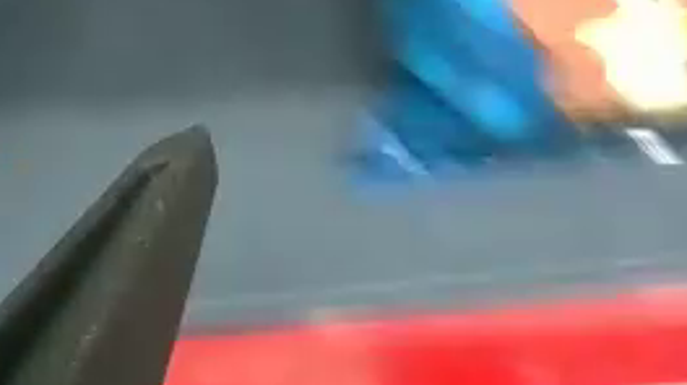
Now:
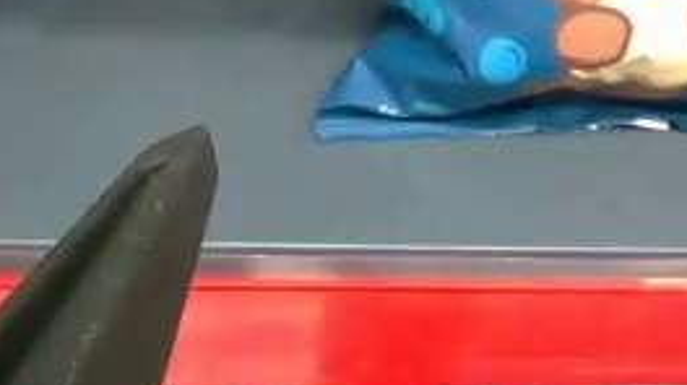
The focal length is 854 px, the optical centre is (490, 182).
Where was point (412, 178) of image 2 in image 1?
[424, 217]
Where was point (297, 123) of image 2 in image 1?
[317, 175]
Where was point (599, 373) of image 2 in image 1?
[610, 380]
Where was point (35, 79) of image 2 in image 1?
[83, 159]
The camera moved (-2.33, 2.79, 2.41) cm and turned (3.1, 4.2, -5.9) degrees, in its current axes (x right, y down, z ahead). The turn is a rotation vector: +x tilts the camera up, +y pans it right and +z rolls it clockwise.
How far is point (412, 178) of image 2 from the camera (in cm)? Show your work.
In image 1: (424, 217)
Lens distortion: small
Corrected for the turn = (424, 217) rotated by (-3.1, -4.2, 5.9) degrees = (355, 254)
Parallax in y = 254 - 178 = 76 px
Pixels from centre = 254 - 182 = 72 px
Depth = (focal length * move down - pixels from centre * move ahead) / parallax = (854 * 2.79 - 72 * 2.41) / 76 = (2382.66 - 173.52) / 76 = 2209.14 / 76 = 29.1 cm
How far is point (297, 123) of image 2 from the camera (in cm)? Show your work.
In image 1: (317, 175)
Lens distortion: small
Corrected for the turn = (317, 175) rotated by (-3.1, -4.2, 5.9) degrees = (250, 200)
Parallax in y = 200 - 123 = 77 px
Pixels from centre = 200 - 182 = 18 px
Depth = (focal length * move down - pixels from centre * move ahead) / parallax = (854 * 2.79 - 18 * 2.41) / 77 = (2382.66 - 43.38) / 77 = 2339.28 / 77 = 30.4 cm
